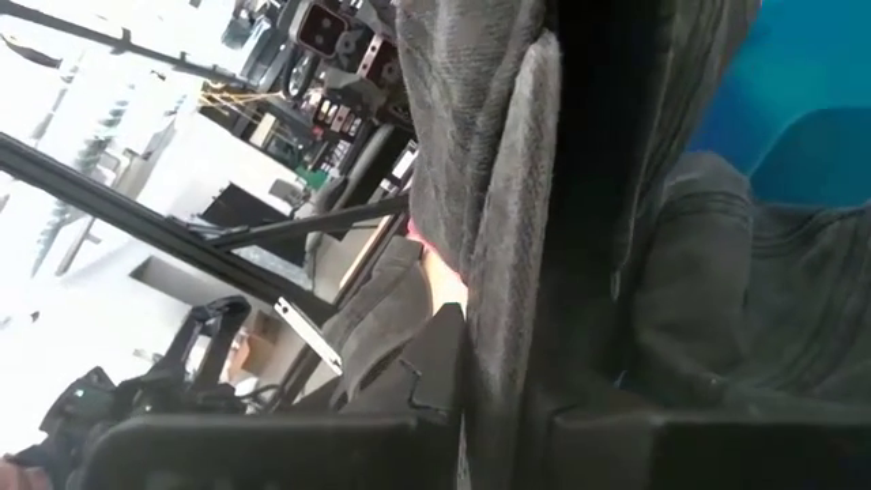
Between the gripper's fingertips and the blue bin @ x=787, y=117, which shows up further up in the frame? the blue bin @ x=787, y=117
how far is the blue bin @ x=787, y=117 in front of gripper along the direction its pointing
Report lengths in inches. 6.0
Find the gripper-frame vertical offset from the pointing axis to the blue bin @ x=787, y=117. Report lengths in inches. 1.5 up
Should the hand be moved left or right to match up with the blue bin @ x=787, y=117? right
